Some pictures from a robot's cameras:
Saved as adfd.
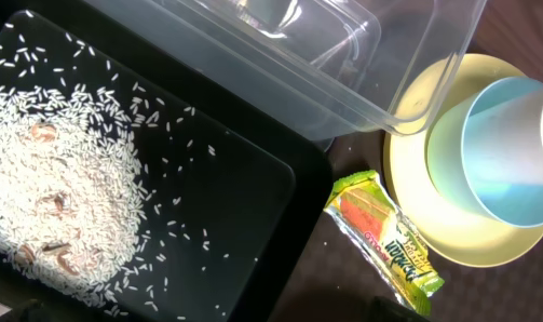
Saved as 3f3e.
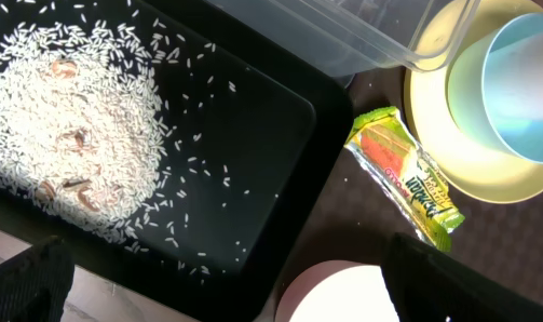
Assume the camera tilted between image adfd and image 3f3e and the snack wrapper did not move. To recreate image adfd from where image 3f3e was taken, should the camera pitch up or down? up
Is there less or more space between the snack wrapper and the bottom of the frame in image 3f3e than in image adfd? more
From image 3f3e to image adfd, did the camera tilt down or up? up
